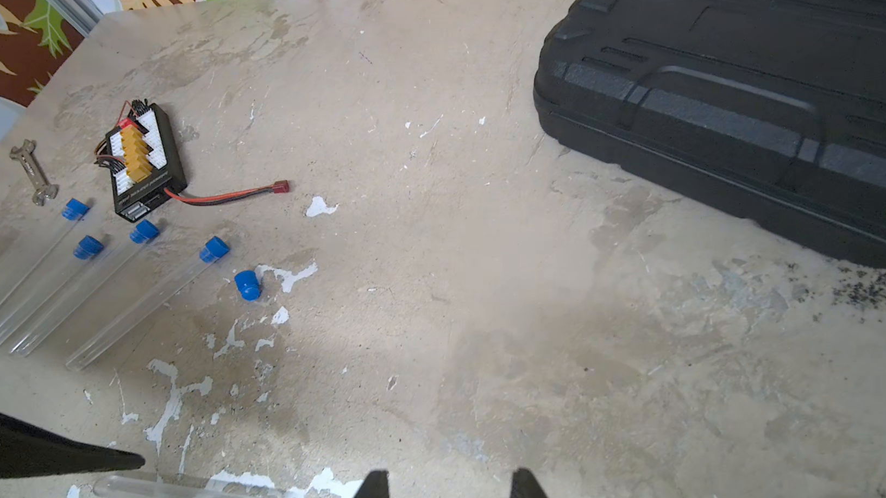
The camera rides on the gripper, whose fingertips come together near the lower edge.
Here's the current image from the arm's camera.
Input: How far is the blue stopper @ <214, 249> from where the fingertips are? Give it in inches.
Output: The gap between the jaw tips and the blue stopper @ <214, 249> is about 12.4 in.
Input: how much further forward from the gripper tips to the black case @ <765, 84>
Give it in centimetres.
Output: In the gripper's forward direction, the gap from the tips to the black case @ <765, 84> measures 16.1 cm.
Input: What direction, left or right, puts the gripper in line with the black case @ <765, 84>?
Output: Relative to the gripper, the black case @ <765, 84> is on the right.
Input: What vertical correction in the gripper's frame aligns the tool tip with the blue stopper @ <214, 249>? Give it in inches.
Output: The gripper's vertical error to the blue stopper @ <214, 249>, expressed in its own frame, is 1.2 in down.
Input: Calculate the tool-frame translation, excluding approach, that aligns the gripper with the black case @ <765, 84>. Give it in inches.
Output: The alignment correction needed for the black case @ <765, 84> in gripper coordinates is 6.8 in right and 3.5 in up.
